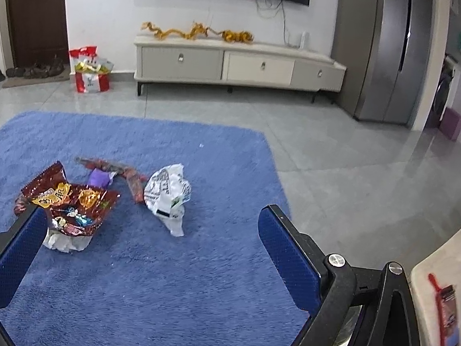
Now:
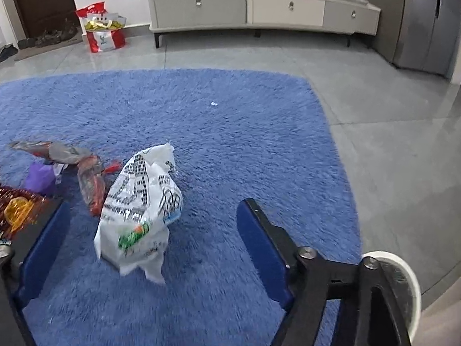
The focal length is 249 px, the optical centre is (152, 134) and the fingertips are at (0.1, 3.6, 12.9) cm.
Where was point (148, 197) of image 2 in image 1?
[170, 192]
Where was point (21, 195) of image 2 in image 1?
[90, 188]
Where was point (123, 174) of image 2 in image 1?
[152, 181]
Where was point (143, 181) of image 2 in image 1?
[166, 183]
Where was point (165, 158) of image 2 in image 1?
[178, 172]
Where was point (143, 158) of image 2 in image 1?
[167, 170]
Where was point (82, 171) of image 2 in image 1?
[129, 176]
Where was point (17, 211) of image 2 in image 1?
[88, 198]
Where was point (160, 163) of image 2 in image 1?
[175, 174]
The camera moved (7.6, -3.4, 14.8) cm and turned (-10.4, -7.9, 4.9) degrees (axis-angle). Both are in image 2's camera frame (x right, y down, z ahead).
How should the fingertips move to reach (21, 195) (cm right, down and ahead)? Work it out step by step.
Match in image 1: (90, 188)
Lens distortion: too large to triangulate
Depth by eye ≈ 18.5 cm
Right of the camera ≈ -11.1 cm
Down from the camera ≈ 5.2 cm
From the fingertips = (right, down, depth) − fingertips = (-11.1, 5.2, 18.5) − (0.1, 3.6, 12.9) = (-11.2, 1.6, 5.6) cm
Is that point where the fingertips would close? no
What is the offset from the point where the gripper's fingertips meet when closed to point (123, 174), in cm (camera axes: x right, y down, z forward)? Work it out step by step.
Match in image 1: (152, 181)
Lens distortion: small
With the camera's turn undone = (152, 181) rotated by (10.4, 7.9, -4.9) degrees = (188, 134)
Parallax in x = 188 − 123 = 65 px
Pixels from centre = 188 − 152 = 36 px
Depth = (focal length × move right − pixels from centre × move ahead) ÷ parallax = (249 × 7.6 − 36 × 14.8) ÷ 65 = (1892.4 − 532.8) ÷ 65 = 1359.6 ÷ 65 = 20.9 cm
Right of the camera = (x − centre x) × depth ÷ focal length = (123 − 152) × 20.9 ÷ 249 = -2.4 cm
Down from the camera = (y − centre y) × depth ÷ focal length = (174 − 134) × 20.9 ÷ 249 = 3.4 cm
From the fingertips = (right, down, depth) − fingertips = (-2.4, 3.4, 20.9) − (0.1, 3.6, 12.9) = (-2.5, -0.2, 8.0) cm
Is that point where the fingertips would close? no
